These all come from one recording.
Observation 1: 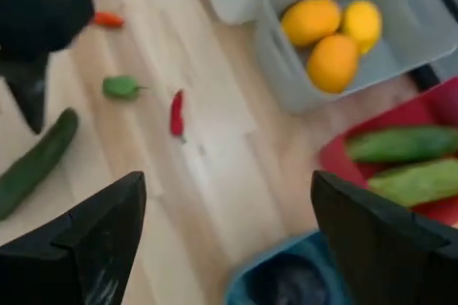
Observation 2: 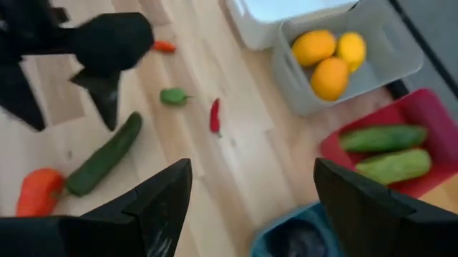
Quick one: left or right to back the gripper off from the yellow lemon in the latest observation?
left
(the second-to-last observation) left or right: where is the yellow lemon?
right
